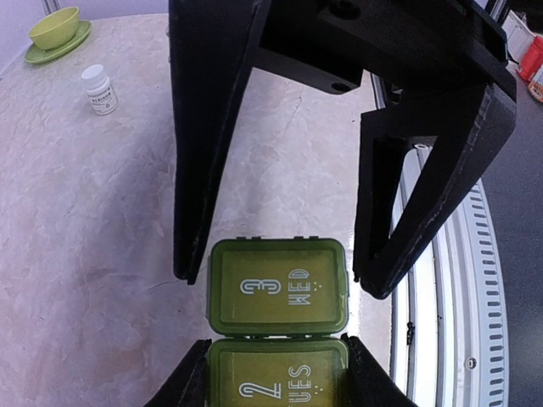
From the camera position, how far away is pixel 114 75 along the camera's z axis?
36.7 centimetres

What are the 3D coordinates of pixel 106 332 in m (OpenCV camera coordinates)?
(-0.134, 0.104, 0.201)

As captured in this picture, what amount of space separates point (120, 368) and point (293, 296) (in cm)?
19.4

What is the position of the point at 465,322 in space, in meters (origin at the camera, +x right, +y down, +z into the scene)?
(0.173, 0.106, 0.216)

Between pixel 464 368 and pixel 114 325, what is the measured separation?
0.296 meters

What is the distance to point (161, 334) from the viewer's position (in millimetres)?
206

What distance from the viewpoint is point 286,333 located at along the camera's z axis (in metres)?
0.077

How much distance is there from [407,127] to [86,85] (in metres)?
0.342

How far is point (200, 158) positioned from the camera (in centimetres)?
6.1

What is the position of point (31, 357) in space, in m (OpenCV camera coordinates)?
(-0.211, 0.135, 0.179)

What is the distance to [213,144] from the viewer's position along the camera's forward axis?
0.060m

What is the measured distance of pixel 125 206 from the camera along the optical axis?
0.855 feet

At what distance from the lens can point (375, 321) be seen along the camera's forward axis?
0.719 feet

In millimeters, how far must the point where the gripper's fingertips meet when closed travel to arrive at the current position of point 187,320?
142

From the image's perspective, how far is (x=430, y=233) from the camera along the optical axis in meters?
0.080

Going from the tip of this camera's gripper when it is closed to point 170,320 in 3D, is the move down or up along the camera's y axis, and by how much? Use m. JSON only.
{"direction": "down", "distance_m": 0.040}

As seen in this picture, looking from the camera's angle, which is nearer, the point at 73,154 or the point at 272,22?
the point at 272,22

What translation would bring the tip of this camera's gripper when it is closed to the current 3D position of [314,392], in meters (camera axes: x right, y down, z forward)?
(0.010, 0.000, -0.025)

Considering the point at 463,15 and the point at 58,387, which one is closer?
the point at 463,15

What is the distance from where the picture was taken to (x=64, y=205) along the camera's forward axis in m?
0.257

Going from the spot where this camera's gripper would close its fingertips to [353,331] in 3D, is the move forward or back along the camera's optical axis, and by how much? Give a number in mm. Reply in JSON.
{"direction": "forward", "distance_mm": 121}

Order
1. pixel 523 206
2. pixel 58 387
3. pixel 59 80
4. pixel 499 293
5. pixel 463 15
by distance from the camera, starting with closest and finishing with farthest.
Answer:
1. pixel 463 15
2. pixel 58 387
3. pixel 499 293
4. pixel 523 206
5. pixel 59 80

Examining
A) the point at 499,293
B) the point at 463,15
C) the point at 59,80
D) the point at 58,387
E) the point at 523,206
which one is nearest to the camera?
the point at 463,15

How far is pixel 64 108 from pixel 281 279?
41.5cm

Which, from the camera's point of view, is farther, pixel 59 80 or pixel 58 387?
pixel 59 80

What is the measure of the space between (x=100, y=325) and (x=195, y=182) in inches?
8.42
